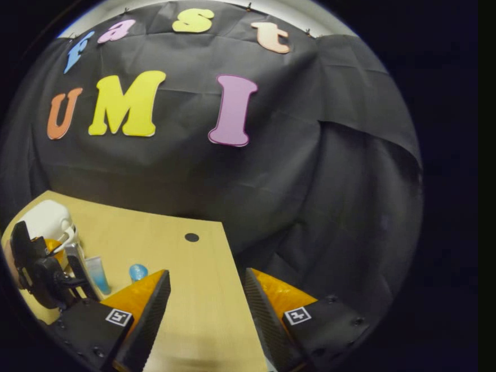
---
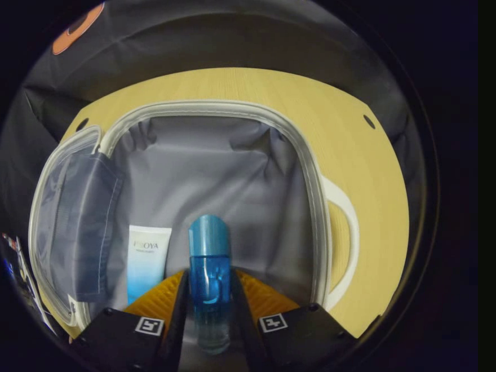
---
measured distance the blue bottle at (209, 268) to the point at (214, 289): 2.0 cm
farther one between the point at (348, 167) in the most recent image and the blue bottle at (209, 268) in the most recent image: the point at (348, 167) in the most recent image
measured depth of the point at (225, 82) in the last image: 39.7 cm
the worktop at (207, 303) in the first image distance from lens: 38.4 cm
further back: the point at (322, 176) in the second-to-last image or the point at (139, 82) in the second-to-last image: the point at (322, 176) in the second-to-last image
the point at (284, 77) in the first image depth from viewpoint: 71.0 cm
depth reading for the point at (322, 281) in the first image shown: 69.0 cm
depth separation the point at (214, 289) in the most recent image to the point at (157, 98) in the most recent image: 22.6 cm
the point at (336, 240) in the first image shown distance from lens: 70.6 cm
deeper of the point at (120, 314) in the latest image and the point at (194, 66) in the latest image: the point at (194, 66) in the latest image
